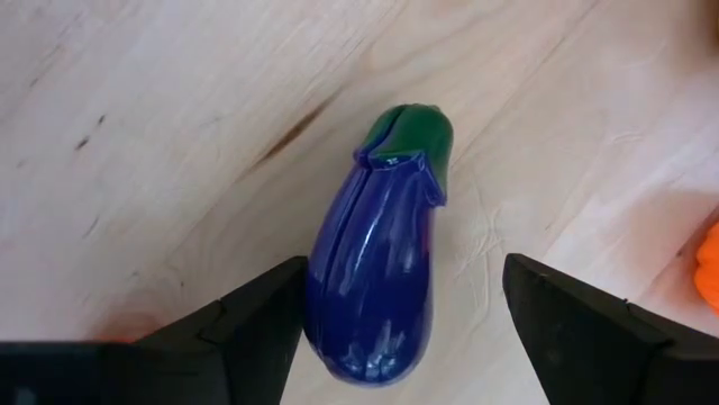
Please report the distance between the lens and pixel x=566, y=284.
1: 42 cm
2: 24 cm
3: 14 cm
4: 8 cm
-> 4
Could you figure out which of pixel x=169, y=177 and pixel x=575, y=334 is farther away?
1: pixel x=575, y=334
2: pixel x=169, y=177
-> 2
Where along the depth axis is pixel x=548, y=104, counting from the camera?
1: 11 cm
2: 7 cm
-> 1
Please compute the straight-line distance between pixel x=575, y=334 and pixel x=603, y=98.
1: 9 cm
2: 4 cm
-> 1
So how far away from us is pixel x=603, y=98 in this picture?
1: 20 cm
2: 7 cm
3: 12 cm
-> 3
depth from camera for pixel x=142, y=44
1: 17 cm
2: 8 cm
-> 2
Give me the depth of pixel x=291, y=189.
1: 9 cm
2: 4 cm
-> 1
